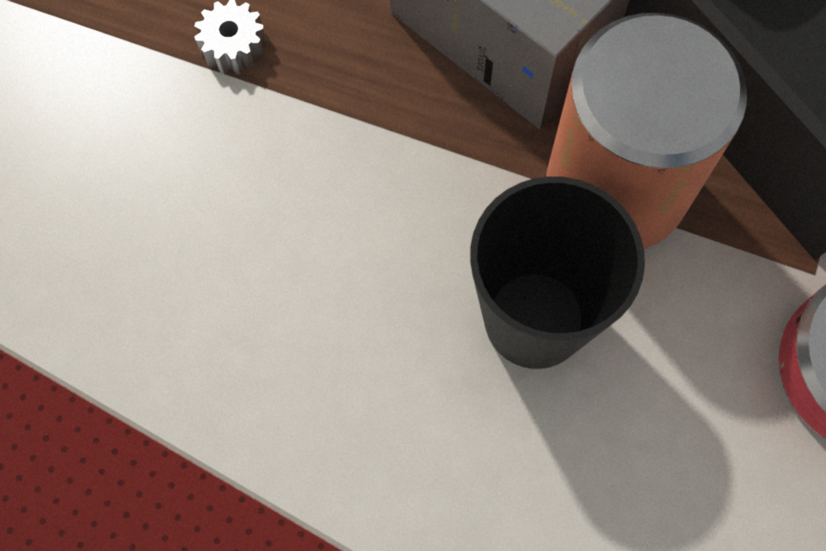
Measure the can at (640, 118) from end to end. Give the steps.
Physical size ≈ 8.1 cm
Edges: (599, 186), (700, 24)
Apparent size = √((700 - 599)² + (186 - 24)²) = 191 px
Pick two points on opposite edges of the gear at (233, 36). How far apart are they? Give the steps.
Physical size ≈ 3.5 cm
Edges: (199, 47), (262, 27)
Apparent size = √((262 - 199)² + (47 - 27)²) = 66 px
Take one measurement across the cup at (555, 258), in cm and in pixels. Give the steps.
Physical size ≈ 7.5 cm
Edges: (482, 315), (623, 207)
Apparent size = √((623 - 482)² + (315 - 207)²) = 178 px
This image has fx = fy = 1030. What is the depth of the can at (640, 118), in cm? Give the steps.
Depth = focal length · physical size / apparent size = 1030 · 8.1 / 191 = 43.7 cm
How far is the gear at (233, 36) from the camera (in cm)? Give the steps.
Depth = focal length · physical size / apparent size = 1030 · 3.5 / 66 = 54.6 cm
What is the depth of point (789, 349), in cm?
48.8
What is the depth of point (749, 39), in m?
0.563
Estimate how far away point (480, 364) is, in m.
0.509
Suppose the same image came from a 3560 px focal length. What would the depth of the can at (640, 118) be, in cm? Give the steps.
Depth = focal length · physical size / apparent size = 3560 · 8.1 / 191 = 151.0 cm
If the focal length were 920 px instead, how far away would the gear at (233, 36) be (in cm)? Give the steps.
Depth = focal length · physical size / apparent size = 920 · 3.5 / 66 = 48.8 cm
